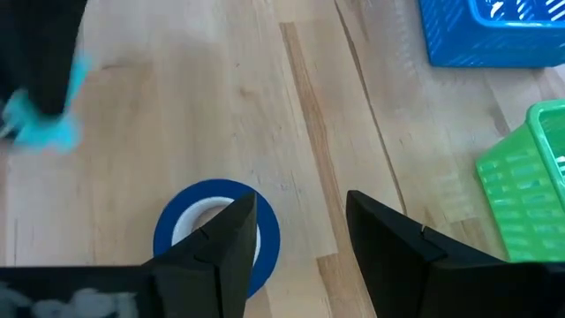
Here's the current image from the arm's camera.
How far are the pincers' tips from the blue tape roll at 268,233 (cm)? Just the number.
Answer: 3.9
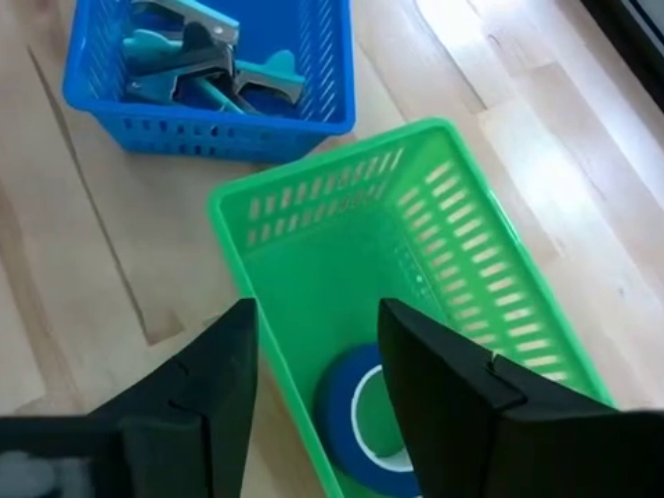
How far are the pincers' tips from the green basket at 454,235 (cm)? Just the number.
Answer: 12.3
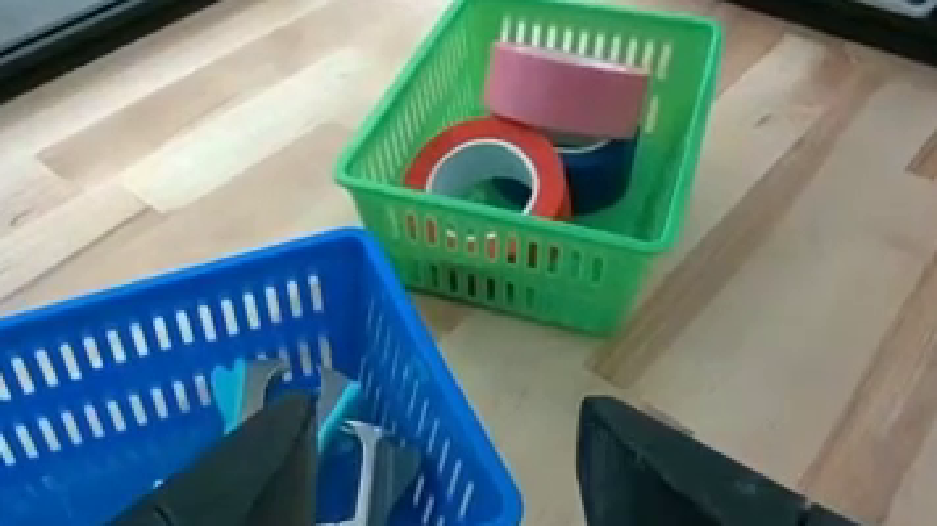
How far are the pincers' tips from the blue tray at 153,445 (cm)? Just the number.
Answer: 18.8
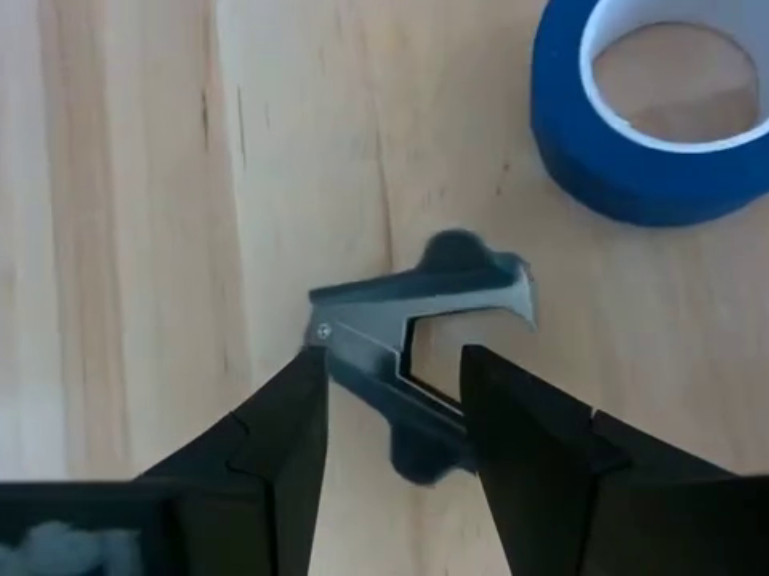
How far are the pincers' tips from the dark grey staple remover at 369,333 (cm)? Just the number.
Answer: 1.7
